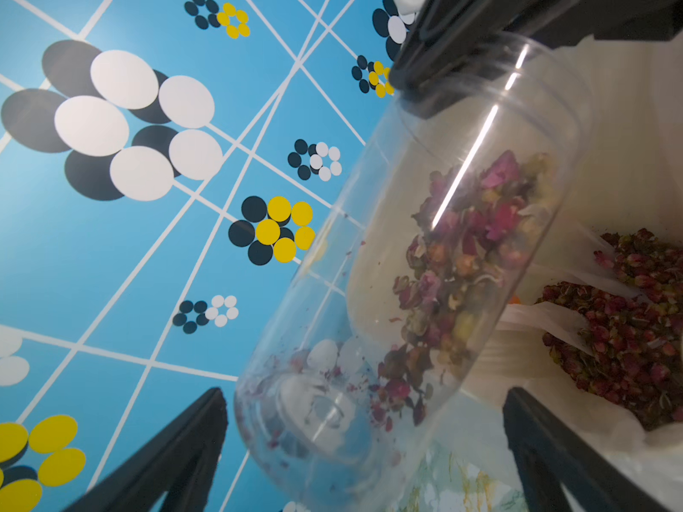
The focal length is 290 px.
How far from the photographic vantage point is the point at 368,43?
46.3 cm

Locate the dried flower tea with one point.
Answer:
(467, 248)

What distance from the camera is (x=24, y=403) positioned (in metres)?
0.297

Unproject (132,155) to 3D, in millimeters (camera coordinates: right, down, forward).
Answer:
(-227, -104, 323)

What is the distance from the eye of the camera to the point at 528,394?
8.6 centimetres

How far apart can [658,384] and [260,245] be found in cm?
42.1

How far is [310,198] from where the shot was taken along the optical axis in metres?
0.436

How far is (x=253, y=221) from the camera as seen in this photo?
39.4 cm

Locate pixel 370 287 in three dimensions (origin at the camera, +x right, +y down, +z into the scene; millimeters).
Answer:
(8, 7, 75)

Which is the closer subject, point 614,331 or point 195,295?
point 614,331

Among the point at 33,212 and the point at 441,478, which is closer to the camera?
the point at 33,212

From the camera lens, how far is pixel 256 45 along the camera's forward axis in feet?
1.230

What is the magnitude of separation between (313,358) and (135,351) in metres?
0.347

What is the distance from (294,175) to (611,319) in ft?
1.283

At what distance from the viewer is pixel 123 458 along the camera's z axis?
1.116 ft

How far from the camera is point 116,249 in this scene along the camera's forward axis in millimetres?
322

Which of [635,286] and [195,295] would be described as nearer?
[635,286]

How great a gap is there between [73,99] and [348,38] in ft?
1.191
